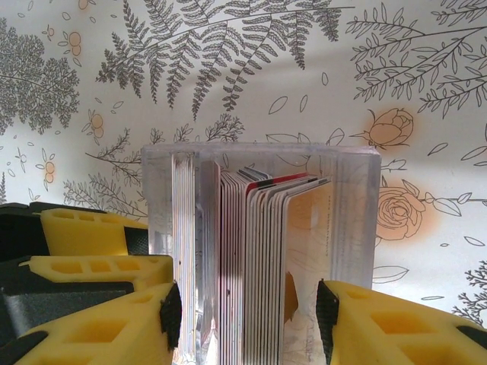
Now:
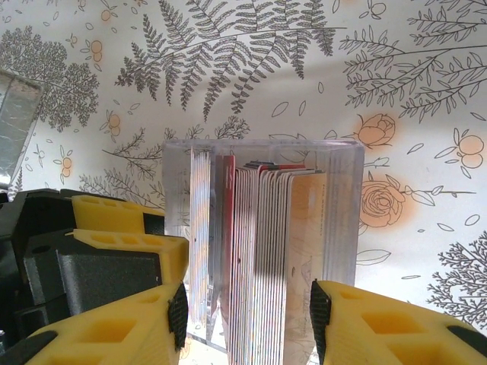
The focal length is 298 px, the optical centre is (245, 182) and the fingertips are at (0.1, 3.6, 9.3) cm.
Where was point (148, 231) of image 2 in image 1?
[130, 248]
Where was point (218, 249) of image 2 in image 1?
[209, 266]
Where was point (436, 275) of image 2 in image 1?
[463, 297]
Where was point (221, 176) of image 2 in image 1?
[209, 184]
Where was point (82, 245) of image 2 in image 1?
[37, 279]
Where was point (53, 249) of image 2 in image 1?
[0, 286]
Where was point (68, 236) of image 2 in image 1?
[23, 267]
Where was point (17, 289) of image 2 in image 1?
out of view
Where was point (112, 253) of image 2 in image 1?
[74, 288]
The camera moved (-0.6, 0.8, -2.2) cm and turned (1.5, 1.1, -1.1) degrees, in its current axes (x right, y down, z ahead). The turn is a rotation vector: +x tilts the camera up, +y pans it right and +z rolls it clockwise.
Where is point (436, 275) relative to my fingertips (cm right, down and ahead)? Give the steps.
In image 1: (463, 297)
Lens distortion: small
Without the rotation = (463, 297) rotated by (-1.5, -1.1, 1.1) degrees = (454, 309)
Shift in y = 309 - 275 = 34 px
Pixels from centre = 309 - 182 = 127 px
Depth = (focal length * move down - pixels from centre * move ahead) / shift = (298 * 0.8 - 127 * (-2.2)) / 34 = (238.4 - (-279.4)) / 34 = 517.8 / 34 = 15.2 cm
Right of the camera ≈ 9.9 cm
Down from the camera ≈ 4.8 cm
From the fingertips = (right, down, depth) - fingertips = (9.9, 4.8, 15.2) - (0.1, 3.6, 9.3) = (9.8, 1.2, 5.9) cm
Would the fingertips close on that exact spot? no
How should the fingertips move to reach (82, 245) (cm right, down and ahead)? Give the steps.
In image 1: (37, 279)
Lens distortion: small
Without the rotation = (37, 279) rotated by (-1.5, -1.1, 1.1) degrees = (25, 285)
Shift in x = 25 - 82 = -57 px
Pixels from centre = 25 - 245 = -220 px
Depth = (focal length * move right - pixels from centre * move ahead) / shift = (298 * (-0.6) - (-220) * (-2.2)) / (-57) = (-178.8 - 484) / (-57) = -662.8 / (-57) = 11.6 cm
Right of the camera = (x - centre x) * depth / focal length = (82 - 245) * 11.6 / 298 = -6.3 cm
Down from the camera = (y - centre y) * depth / focal length = (245 - 182) * 11.6 / 298 = 2.5 cm
From the fingertips = (right, down, depth) - fingertips = (-6.3, 2.5, 11.6) - (0.1, 3.6, 9.3) = (-6.4, -1.1, 2.3) cm
Would the fingertips close on that exact spot? no
